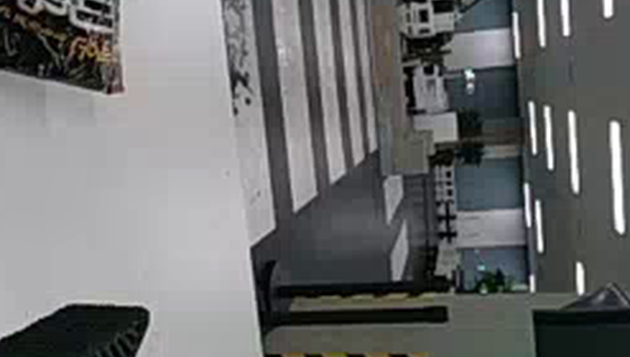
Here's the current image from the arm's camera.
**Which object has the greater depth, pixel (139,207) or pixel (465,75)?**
pixel (465,75)

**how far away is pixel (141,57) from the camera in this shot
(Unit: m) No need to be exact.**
0.5

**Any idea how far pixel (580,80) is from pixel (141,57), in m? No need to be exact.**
8.0

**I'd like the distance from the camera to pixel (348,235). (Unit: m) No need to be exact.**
4.6

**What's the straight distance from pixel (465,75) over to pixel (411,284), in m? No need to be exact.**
10.2

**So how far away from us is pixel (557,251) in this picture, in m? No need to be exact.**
9.9

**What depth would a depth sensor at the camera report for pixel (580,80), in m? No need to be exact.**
7.4

